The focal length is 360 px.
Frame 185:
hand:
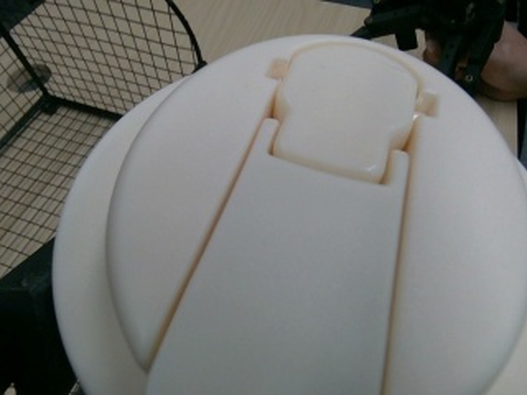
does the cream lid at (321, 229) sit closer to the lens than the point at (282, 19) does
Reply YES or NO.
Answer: YES.
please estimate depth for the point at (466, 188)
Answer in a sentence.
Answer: I'd say 62mm.
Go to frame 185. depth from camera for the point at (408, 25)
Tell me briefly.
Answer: 317mm, roughly.
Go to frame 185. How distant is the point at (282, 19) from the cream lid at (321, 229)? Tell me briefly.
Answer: Looks like 455mm.
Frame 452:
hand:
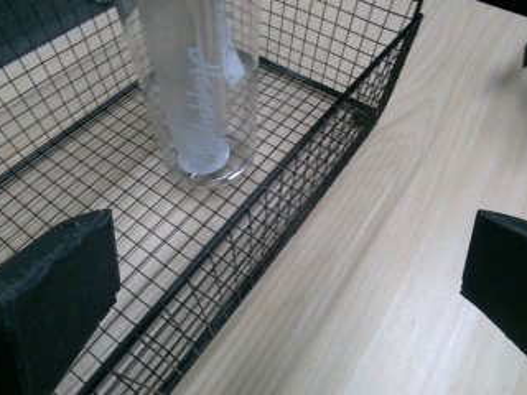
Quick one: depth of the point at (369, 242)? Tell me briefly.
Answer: Maybe 263mm.
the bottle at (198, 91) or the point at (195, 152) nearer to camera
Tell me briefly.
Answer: The bottle at (198, 91), I think.
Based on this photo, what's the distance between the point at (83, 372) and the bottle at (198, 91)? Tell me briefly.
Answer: Around 176mm.
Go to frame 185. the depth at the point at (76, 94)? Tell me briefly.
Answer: Maybe 392mm.
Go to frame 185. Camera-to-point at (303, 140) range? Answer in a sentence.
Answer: The point at (303, 140) sits about 67mm away.
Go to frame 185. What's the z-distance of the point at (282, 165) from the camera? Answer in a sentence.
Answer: The camera is 64mm from the point at (282, 165).
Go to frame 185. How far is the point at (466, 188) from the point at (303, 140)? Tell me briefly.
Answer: Best guess: 30mm.
